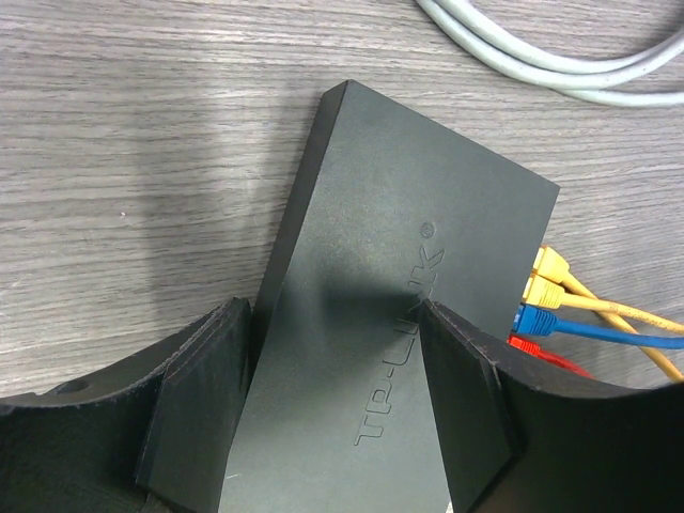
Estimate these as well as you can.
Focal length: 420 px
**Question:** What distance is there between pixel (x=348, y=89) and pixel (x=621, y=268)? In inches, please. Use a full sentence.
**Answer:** From pixel (x=348, y=89) to pixel (x=621, y=268) it is 7.4 inches.

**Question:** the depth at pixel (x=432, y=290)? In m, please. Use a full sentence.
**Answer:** Pixel (x=432, y=290) has a depth from the camera of 0.151 metres.

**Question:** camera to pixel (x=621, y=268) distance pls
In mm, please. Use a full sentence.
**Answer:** The camera sees pixel (x=621, y=268) at a depth of 228 millimetres.

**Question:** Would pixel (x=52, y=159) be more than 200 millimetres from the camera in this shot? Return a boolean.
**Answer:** False

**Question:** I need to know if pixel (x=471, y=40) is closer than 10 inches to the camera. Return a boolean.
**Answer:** True

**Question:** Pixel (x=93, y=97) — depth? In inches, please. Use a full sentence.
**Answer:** The z-distance from the camera to pixel (x=93, y=97) is 4.9 inches.

